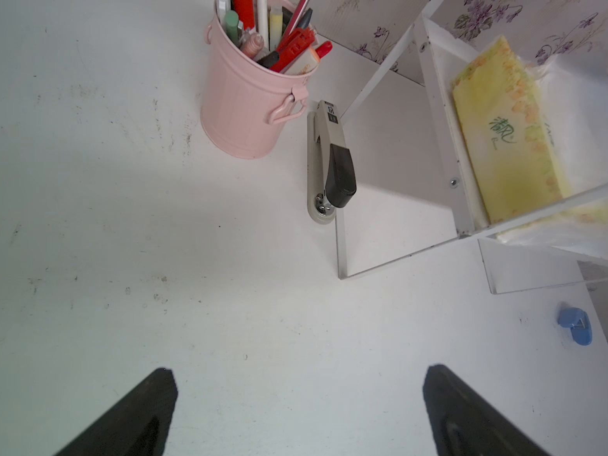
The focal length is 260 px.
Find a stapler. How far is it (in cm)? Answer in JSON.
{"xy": [331, 177], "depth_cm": 28.2}
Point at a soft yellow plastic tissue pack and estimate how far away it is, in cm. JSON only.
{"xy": [521, 177], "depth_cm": 15.7}
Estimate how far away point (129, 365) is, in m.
0.203
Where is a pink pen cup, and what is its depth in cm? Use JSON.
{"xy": [251, 98], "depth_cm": 22.7}
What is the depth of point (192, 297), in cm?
23.6
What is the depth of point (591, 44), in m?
0.523
